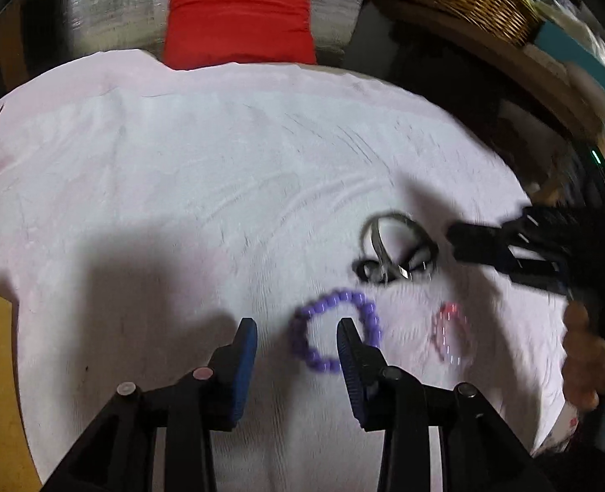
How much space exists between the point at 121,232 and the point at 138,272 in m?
0.04

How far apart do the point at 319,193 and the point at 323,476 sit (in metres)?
0.21

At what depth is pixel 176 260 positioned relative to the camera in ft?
0.53

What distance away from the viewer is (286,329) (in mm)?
149

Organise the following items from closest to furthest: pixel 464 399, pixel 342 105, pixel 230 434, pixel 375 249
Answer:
pixel 464 399 → pixel 230 434 → pixel 375 249 → pixel 342 105

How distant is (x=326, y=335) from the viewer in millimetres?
151

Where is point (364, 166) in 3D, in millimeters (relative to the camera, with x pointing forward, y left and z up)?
(256, -64, 83)

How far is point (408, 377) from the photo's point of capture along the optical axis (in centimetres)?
7.3

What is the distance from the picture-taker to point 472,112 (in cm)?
65.0

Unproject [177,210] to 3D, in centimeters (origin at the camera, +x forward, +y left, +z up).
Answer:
(18.2, 9.6, 2.8)

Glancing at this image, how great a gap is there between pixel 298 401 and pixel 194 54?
68.2cm

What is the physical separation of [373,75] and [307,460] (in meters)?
1.15

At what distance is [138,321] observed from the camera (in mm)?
135

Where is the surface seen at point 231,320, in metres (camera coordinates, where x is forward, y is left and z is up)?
(0.146, 0.043, -0.045)

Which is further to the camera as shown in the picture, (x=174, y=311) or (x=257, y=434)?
(x=174, y=311)

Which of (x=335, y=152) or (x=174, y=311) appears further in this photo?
(x=335, y=152)

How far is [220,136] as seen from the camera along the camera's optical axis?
245 mm

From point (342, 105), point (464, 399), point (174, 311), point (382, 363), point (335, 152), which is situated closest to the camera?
point (464, 399)

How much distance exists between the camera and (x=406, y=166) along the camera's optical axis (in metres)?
0.28

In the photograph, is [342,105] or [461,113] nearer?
[342,105]

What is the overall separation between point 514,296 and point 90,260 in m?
0.40

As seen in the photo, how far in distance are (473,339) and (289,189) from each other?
0.20 metres

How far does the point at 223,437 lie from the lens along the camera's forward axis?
0.11 m
